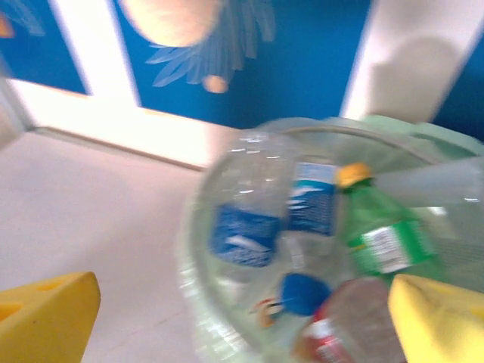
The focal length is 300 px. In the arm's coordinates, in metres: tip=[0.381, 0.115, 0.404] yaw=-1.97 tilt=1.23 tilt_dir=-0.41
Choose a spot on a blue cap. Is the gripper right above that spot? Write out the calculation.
Blue cap: at (302, 293)
Going straight down, the gripper lands: below the picture
Gap right in the picture ≈ 0.049 m
Gap up in the picture ≈ 0.057 m
Picture right, in the arm's axes = (cos(yaw), sin(yaw)) = (cos(-1.97), sin(-1.97)) = (-0.389, -0.921)
Picture up, in the arm's axes = (-sin(yaw), cos(yaw)) = (0.921, -0.389)
Move = gap right · picture right + gap up · picture up = 0.049 · (-0.389, -0.921) + 0.057 · (0.921, -0.389) = (0.033, -0.067) m
Target = tip + move = (0.381, 0.115) + (0.033, -0.067) = (0.414, 0.048) m
Length of the move = √(0.033² + (-0.067)²) = 0.075 m
Lined up (within 0.02 m)? 0.075 ≥ 0.02, so no
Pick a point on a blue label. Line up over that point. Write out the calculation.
Blue label: at (244, 230)
Going straight down, the gripper lands: below the picture
Gap right in the picture ≈ 0.002 m
Gap up in the picture ≈ 0.107 m
Picture right, in the arm's axes = (cos(yaw), sin(yaw)) = (cos(-1.97), sin(-1.97)) = (-0.389, -0.921)
Picture up, in the arm's axes = (-sin(yaw), cos(yaw)) = (0.921, -0.389)
Move = gap right · picture right + gap up · picture up = 0.002 · (-0.389, -0.921) + 0.107 · (0.921, -0.389) = (0.098, -0.043) m
Target = tip + move = (0.381, 0.115) + (0.098, -0.043) = (0.479, 0.072) m
Length of the move = √(0.098² + (-0.043)²) = 0.107 m
Lined up before moving (within 0.02 m)? 0.107 ≥ 0.02, so no
